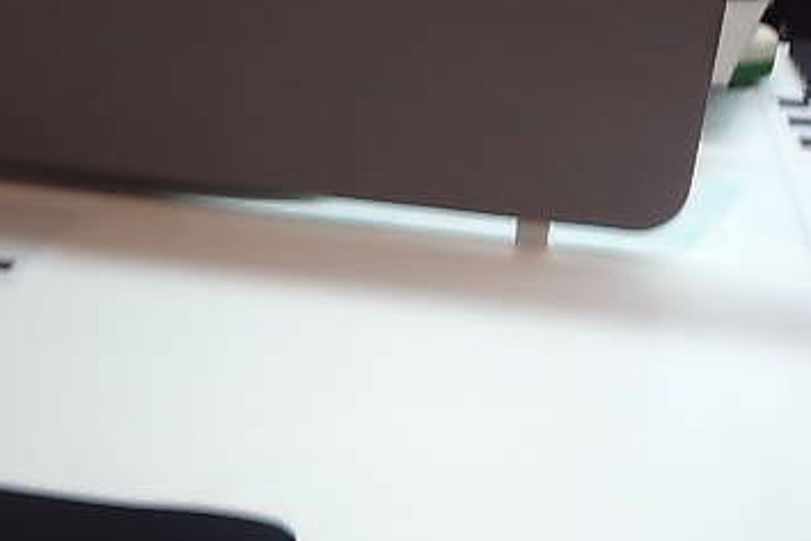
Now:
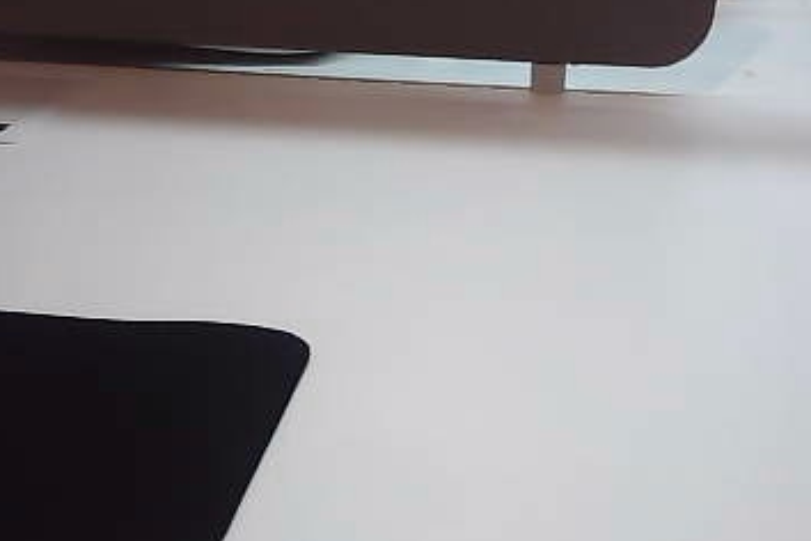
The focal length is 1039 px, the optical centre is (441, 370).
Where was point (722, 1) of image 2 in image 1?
[702, 155]
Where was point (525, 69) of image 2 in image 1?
[510, 223]
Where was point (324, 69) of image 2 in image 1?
[321, 211]
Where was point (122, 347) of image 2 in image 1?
[119, 533]
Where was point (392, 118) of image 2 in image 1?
[383, 270]
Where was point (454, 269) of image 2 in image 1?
[436, 452]
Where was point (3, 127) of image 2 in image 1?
[9, 263]
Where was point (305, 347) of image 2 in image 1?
[291, 540]
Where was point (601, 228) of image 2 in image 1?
[575, 410]
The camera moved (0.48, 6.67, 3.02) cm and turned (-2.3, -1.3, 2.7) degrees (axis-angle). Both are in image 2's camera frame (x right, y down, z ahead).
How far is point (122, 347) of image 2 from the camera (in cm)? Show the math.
In image 1: (119, 533)
Lens distortion: small
Without the rotation = (119, 533) rotated by (2.3, 1.3, -2.7) degrees = (153, 504)
Parallax in y = 504 - 347 = 157 px
Pixels from centre = 504 - 370 = 134 px
Depth = (focal length · move down - pixels from centre · move ahead) / parallax = (1039 · 6.67 - 134 · 3.02) / 157 = (6930.13 - 404.68) / 157 = 6525.45 / 157 = 41.6 cm
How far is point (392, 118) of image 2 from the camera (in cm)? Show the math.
In image 1: (383, 270)
Lens distortion: small
Without the rotation = (383, 270) rotated by (2.3, 1.3, -2.7) degrees = (401, 230)
Parallax in y = 230 - 118 = 112 px
Pixels from centre = 230 - 370 = -140 px
Depth = (focal length · move down - pixels from centre · move ahead) / parallax = (1039 · 6.67 - (-140) · 3.02) / 112 = (6930.13 - (-422.8)) / 112 = 7352.93 / 112 = 65.7 cm
